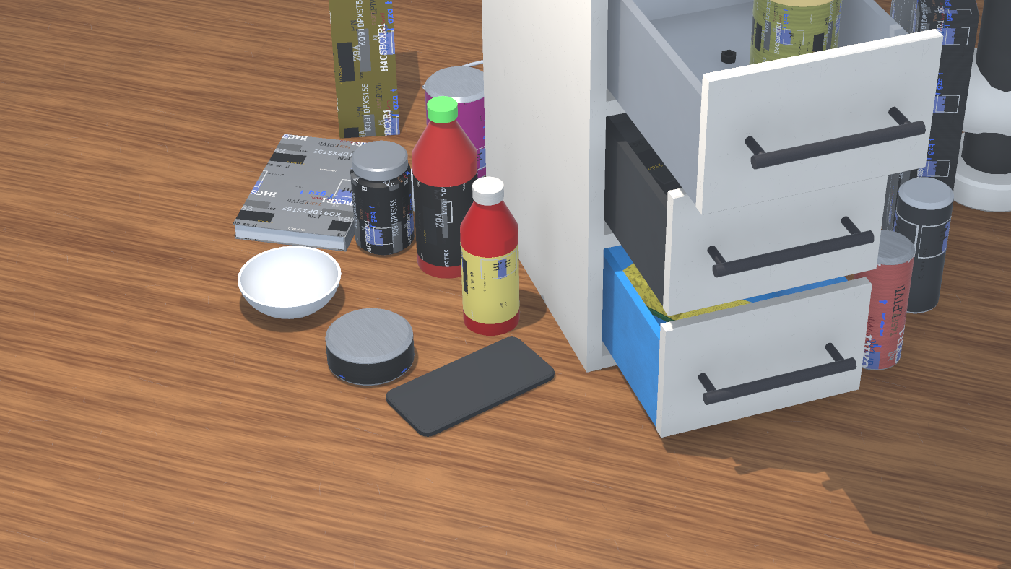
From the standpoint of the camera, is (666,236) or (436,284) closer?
(666,236)

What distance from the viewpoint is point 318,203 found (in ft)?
6.78

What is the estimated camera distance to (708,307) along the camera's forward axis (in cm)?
185.2

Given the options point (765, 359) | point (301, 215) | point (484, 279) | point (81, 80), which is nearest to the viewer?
point (765, 359)

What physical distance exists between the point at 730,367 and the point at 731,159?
280 mm

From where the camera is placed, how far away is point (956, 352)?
187.7 cm

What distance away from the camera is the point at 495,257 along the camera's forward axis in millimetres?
1852

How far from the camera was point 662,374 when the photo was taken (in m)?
1.72

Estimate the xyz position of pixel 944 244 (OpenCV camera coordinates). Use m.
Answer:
(0.430, -0.039, 1.884)

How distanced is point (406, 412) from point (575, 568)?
0.821ft

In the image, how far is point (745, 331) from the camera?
171.5 centimetres

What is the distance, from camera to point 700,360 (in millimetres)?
1718

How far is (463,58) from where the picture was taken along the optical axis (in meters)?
2.35

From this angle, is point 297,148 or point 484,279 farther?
point 297,148

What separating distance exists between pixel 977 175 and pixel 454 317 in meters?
0.59

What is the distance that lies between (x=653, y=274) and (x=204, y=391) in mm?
462

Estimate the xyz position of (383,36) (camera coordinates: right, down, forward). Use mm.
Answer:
(-135, -275, 2131)
